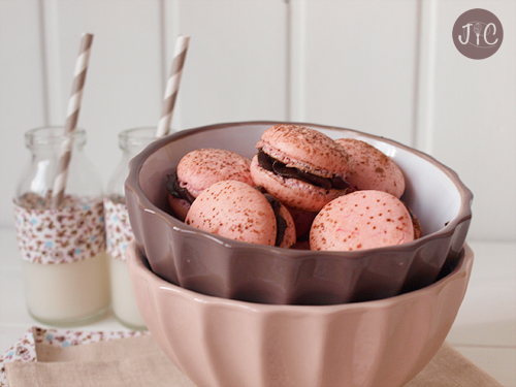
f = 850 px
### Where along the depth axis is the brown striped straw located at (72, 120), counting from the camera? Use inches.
22.5 inches

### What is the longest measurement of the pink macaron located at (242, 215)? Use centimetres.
4.2 centimetres

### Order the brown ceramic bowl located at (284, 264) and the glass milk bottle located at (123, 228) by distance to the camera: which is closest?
The brown ceramic bowl

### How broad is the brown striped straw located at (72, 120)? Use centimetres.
0.7 centimetres

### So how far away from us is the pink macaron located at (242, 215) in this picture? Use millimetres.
338 millimetres

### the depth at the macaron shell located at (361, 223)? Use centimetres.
33.9 centimetres

